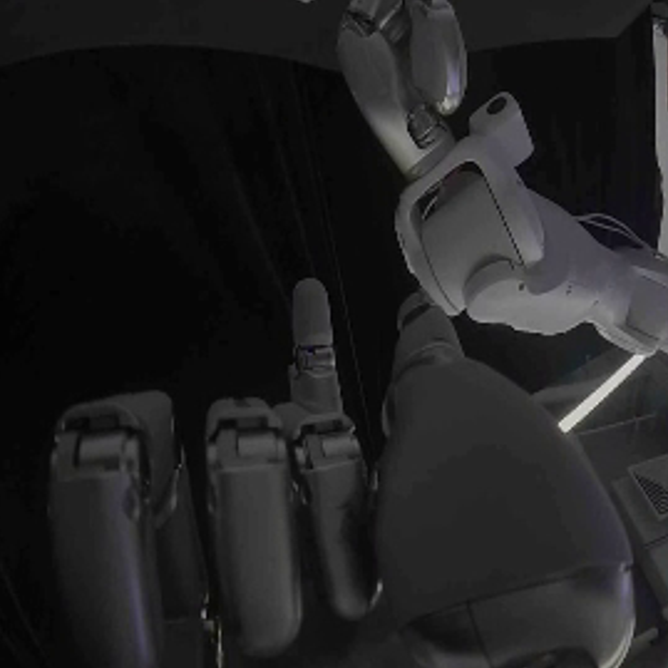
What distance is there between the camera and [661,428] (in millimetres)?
1965

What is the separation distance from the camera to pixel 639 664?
113.7 centimetres

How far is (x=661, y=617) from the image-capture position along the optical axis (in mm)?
1229

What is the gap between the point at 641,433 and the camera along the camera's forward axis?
2.037m

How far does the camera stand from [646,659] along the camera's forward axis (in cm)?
112.2

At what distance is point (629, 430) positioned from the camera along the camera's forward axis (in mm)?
2100

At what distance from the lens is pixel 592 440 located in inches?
86.22

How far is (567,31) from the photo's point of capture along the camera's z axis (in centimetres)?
44.1

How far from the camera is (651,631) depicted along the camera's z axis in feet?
3.892
